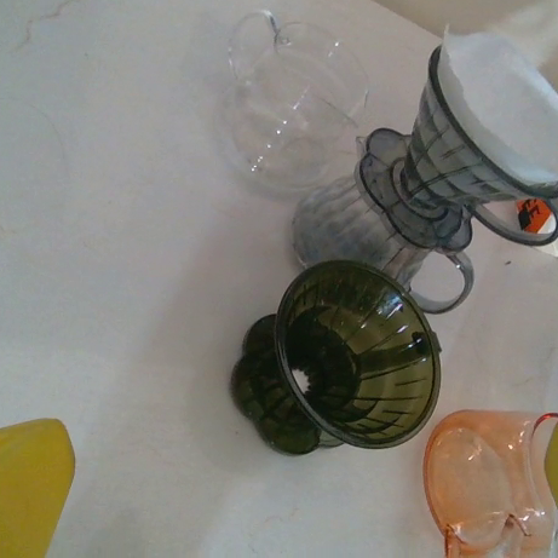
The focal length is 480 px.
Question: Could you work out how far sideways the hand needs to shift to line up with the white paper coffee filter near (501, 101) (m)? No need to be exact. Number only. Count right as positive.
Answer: +0.10

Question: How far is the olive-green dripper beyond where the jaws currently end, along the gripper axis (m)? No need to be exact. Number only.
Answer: 0.19

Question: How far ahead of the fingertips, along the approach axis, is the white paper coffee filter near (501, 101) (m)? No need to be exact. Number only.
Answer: 0.19

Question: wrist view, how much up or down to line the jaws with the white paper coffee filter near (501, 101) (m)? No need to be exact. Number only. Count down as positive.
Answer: -0.04

